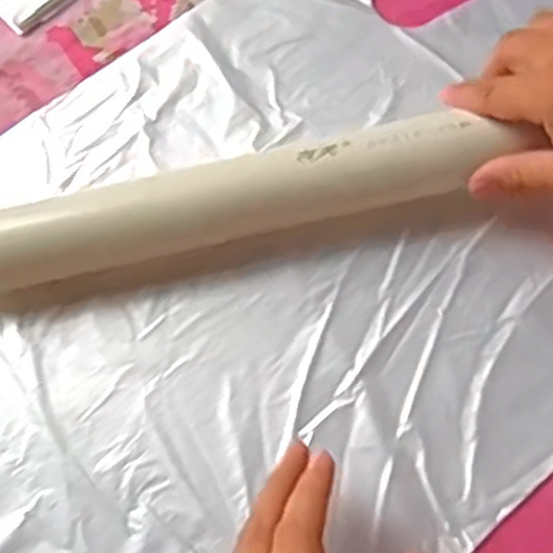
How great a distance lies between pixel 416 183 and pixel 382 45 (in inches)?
3.79

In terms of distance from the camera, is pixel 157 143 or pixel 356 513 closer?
pixel 356 513

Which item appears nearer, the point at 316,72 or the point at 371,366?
the point at 371,366

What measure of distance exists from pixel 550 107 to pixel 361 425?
167mm

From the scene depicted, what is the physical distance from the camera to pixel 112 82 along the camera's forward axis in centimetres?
43.5

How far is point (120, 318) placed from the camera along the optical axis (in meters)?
0.403

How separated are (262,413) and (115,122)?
17.0cm

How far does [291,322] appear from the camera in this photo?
1.300 feet

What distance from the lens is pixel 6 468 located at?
391 millimetres

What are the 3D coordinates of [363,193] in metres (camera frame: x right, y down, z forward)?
(0.042, -0.040, 0.379)

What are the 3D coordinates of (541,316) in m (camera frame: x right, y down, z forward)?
(0.128, 0.019, 0.386)

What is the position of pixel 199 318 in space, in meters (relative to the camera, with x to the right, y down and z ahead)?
(-0.036, 0.019, 0.401)

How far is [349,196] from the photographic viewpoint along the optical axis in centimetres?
38.0

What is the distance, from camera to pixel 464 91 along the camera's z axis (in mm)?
378

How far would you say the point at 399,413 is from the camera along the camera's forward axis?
1.245ft

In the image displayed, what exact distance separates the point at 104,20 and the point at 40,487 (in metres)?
0.245

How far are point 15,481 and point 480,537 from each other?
0.683 ft

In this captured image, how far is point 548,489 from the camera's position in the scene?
36.6 cm

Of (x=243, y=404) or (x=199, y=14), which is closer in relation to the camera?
(x=243, y=404)

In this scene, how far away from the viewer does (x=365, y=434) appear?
1.243 feet

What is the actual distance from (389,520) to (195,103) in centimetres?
22.9
